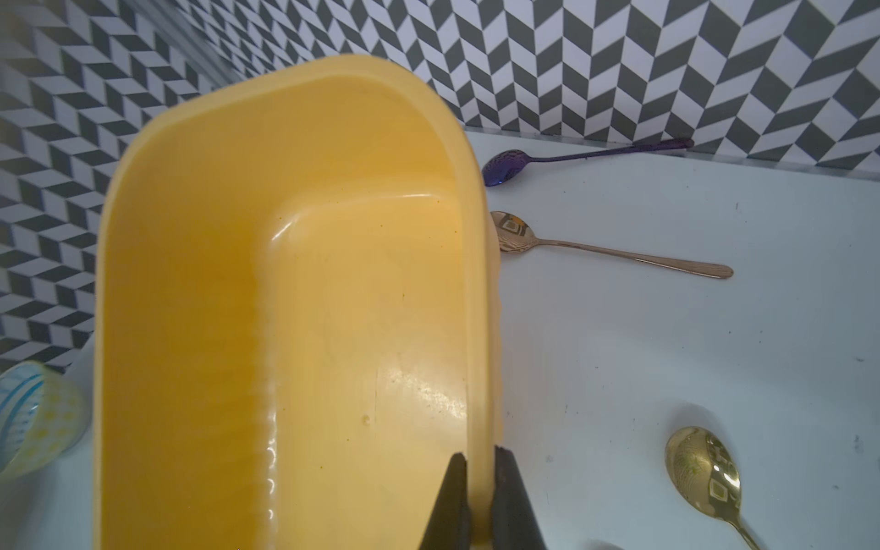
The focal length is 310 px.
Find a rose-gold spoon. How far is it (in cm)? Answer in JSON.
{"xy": [604, 248], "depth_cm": 28.2}
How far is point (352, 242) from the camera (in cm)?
15.1
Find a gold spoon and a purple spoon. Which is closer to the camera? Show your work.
Gold spoon: at (706, 470), depth ~ 19.7 cm
Purple spoon: at (571, 155), depth ~ 32.6 cm
Compare the depths: 19.7 < 32.6
Closer: gold spoon
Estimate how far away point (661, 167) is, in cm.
29.9
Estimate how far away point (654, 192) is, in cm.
29.1
